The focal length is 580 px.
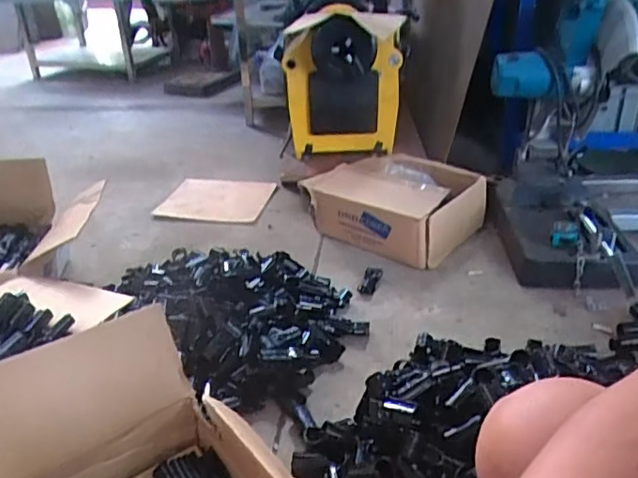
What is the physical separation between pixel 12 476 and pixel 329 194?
0.94 metres

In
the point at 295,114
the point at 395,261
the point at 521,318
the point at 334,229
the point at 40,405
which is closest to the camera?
the point at 40,405

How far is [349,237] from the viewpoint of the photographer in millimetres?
1459

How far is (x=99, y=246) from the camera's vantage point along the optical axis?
1551 millimetres

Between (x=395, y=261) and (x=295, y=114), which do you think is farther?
(x=295, y=114)

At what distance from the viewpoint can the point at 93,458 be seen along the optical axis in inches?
29.28

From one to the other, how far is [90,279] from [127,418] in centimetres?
83.9

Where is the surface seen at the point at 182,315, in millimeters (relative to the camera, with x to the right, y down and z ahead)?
(-253, 142, 1070)

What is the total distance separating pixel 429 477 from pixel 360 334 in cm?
41.6

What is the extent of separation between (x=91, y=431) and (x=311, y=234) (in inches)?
35.01

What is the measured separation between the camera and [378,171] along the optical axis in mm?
1498

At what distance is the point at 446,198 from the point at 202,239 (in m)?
0.73

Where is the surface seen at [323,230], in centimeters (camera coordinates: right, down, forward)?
(1.1, -2.4, 153.3)

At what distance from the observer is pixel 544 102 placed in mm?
1556

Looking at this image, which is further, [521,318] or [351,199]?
[351,199]

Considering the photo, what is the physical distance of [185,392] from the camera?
0.80 metres

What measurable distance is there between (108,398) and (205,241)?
0.99 meters

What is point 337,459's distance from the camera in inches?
33.56

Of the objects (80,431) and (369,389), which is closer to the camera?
(80,431)

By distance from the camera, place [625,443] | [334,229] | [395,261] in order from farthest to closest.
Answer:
1. [334,229]
2. [395,261]
3. [625,443]

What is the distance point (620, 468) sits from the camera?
0.28 m

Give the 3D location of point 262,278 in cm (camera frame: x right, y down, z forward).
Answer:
(-11.8, 8.3, 119.5)

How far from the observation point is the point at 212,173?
2396mm
